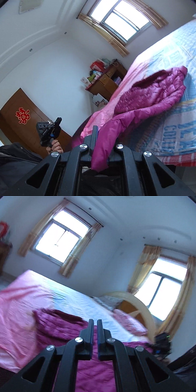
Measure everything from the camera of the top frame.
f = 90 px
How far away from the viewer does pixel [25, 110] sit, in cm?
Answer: I'd say 145.2 cm.
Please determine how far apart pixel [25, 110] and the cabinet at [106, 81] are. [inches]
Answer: Roughly 73.3 in in a straight line.
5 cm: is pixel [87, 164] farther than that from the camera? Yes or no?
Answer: yes
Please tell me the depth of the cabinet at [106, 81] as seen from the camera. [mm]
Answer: Its depth is about 2046 mm.
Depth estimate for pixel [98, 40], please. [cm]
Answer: Looks like 237.9 cm.
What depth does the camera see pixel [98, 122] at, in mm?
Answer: It's about 674 mm away.
